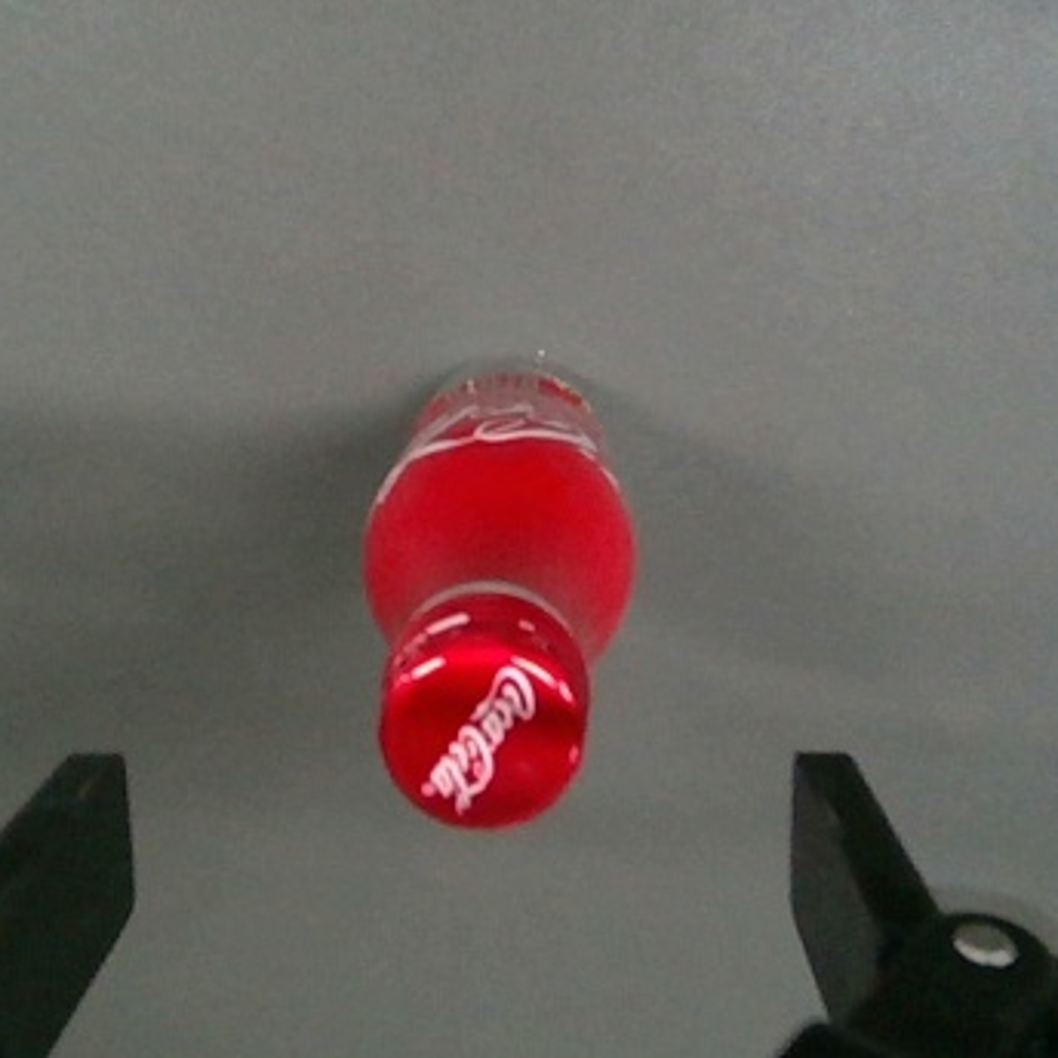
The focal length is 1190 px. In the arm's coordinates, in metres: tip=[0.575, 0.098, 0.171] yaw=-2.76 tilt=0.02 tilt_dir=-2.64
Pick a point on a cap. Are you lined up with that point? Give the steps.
Cap: at (484, 724)
Spot straight below the gripper: (448, 780)
Gap right in the picture: about 0.005 m
Gap up in the picture: about 0.009 m
Picture right, in the arm's axes = (cos(yaw), sin(yaw)) = (cos(-2.76), sin(-2.76)) = (-0.928, -0.372)
Picture up, in the arm's axes = (-sin(yaw), cos(yaw)) = (0.372, -0.928)
Move = gap right * picture right + gap up * picture up = 0.005 * (-0.928, -0.372) + 0.009 * (0.372, -0.928) = (-0.001, -0.010) m
New position = tip + move = (0.575, 0.098) + (-0.001, -0.010) = (0.574, 0.088) m
Length of the move = sqrt((-0.001)^2 + (-0.010)^2) = 0.010 m
Lined up (within 0.02 m)? 0.010 < 0.02, so yes
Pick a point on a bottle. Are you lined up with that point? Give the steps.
Bottle: at (496, 533)
Spot straight below the gripper: (448, 780)
Gap right in the picture: about 0.007 m
Gap up in the picture: about 0.022 m
Picture right, in the arm's axes = (cos(yaw), sin(yaw)) = (cos(-2.76), sin(-2.76)) = (-0.928, -0.372)
Picture up, in the arm's axes = (-sin(yaw), cos(yaw)) = (0.372, -0.928)
Move = gap right * picture right + gap up * picture up = 0.007 * (-0.928, -0.372) + 0.022 * (0.372, -0.928) = (0.002, -0.023) m
New position = tip + move = (0.575, 0.098) + (0.002, -0.023) = (0.577, 0.075) m
Length of the move = sqrt(0.002^2 + (-0.023)^2) = 0.023 m
Lined up (within 0.02 m)? 0.023 >= 0.02, so no
